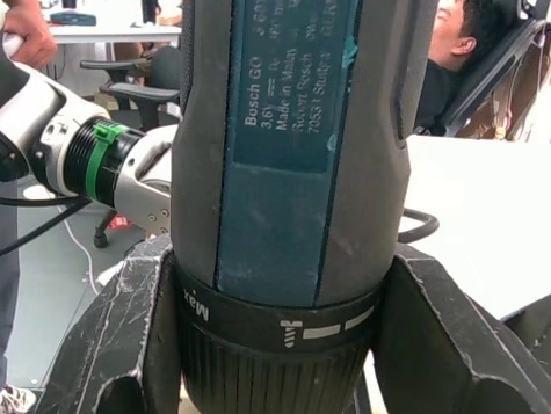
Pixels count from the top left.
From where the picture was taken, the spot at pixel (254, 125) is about 60 mm away.
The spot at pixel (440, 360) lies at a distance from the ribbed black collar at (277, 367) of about 24 mm.
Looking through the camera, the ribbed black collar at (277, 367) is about 73 mm away.
